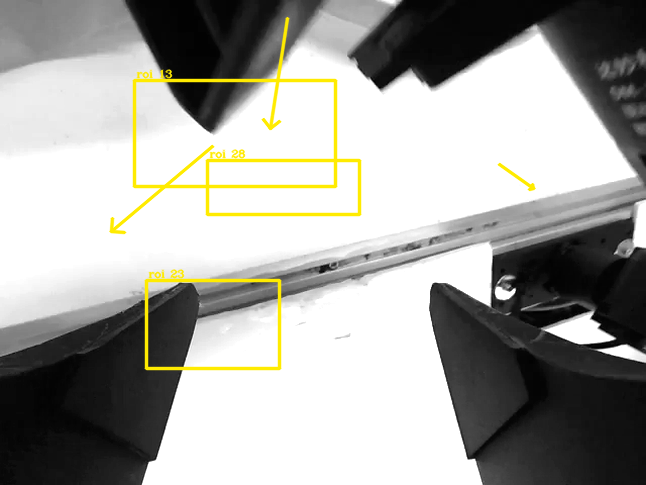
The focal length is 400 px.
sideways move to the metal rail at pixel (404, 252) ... 8.2 centimeters right.
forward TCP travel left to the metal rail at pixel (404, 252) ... 15.3 centimeters.
